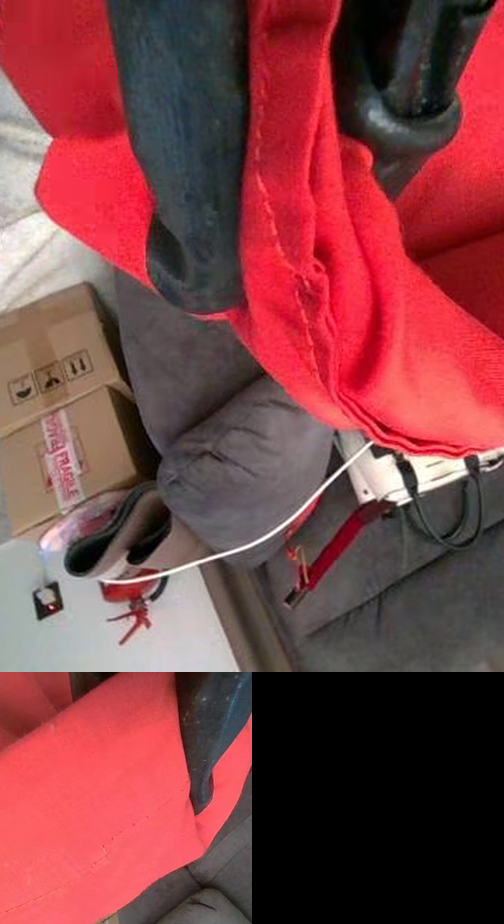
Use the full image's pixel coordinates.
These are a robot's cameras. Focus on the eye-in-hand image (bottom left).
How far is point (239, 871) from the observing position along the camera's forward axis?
25.43 inches

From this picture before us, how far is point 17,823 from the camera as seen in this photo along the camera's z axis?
60 millimetres

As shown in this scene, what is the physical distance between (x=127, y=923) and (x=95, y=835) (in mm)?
705

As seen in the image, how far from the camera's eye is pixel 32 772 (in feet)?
0.191

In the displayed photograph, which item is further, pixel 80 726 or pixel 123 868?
pixel 123 868

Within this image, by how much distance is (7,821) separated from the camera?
0.060m

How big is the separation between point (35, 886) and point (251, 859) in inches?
25.56

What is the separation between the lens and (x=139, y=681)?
5.7cm

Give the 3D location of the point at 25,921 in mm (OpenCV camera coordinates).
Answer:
(-27, 33, 77)

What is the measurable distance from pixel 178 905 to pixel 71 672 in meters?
0.664

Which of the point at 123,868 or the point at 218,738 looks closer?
the point at 218,738

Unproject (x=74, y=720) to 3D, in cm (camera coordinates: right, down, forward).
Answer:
(-1.0, -1.5, 5.8)

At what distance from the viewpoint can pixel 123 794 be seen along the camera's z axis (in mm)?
63

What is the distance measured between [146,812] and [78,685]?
0.032 metres

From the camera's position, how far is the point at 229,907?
622 mm

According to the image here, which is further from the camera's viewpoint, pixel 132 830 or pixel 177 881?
pixel 177 881

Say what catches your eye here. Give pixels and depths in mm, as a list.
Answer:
- red fabric (34, 852): 64 mm

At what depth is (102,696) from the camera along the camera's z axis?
5.7 cm
